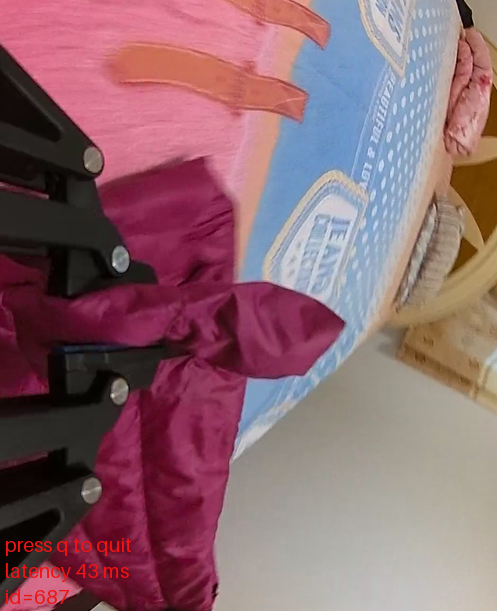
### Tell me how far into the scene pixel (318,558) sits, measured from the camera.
approx. 1.157m

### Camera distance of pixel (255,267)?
approx. 0.465m

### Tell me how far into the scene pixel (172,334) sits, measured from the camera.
approx. 0.099m

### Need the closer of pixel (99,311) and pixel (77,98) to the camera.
pixel (99,311)

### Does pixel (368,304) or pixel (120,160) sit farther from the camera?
pixel (368,304)

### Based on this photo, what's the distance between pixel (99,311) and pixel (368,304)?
approx. 1.091m

